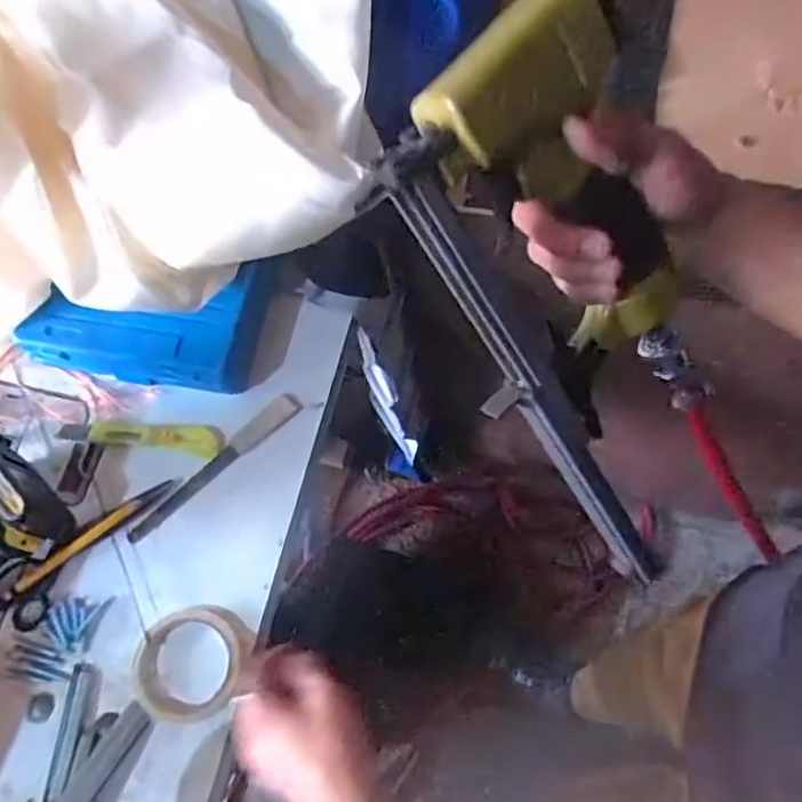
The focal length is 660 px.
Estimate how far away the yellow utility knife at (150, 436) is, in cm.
68.0
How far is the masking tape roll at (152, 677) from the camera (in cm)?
59.1
